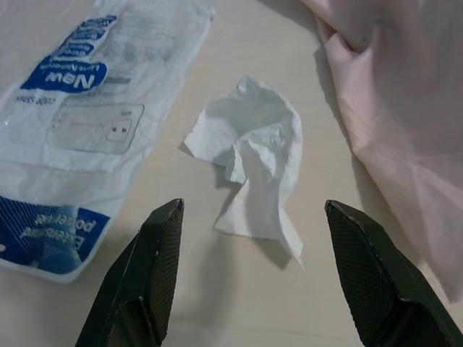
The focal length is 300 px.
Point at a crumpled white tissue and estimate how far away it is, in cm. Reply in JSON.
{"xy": [252, 170], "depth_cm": 20.4}
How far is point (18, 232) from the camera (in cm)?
20.7
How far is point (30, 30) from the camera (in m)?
0.35
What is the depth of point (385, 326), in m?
0.07
